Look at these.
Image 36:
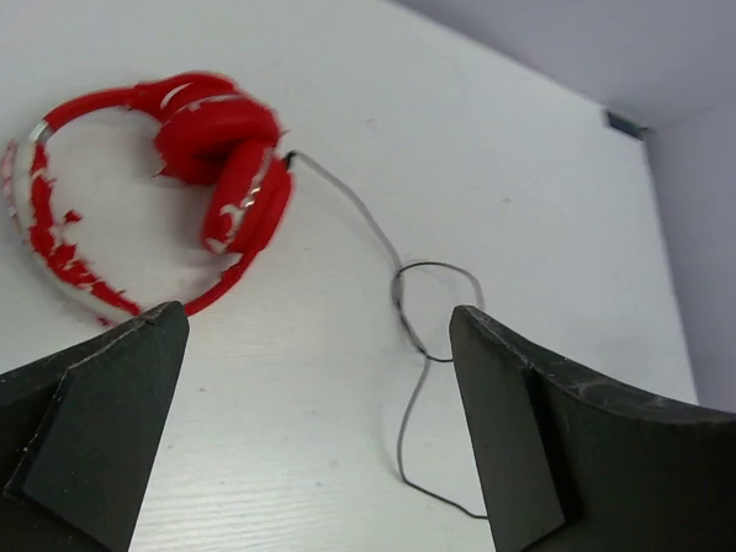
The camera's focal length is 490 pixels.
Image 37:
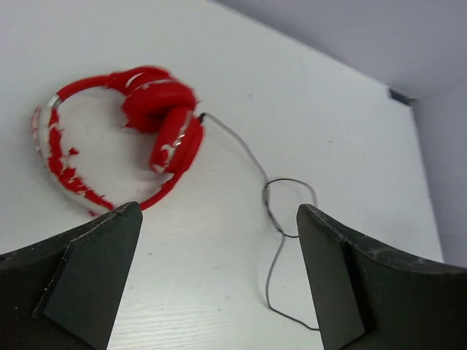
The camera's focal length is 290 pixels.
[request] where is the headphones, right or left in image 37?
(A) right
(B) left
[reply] B
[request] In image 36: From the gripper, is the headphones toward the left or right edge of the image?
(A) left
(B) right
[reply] A
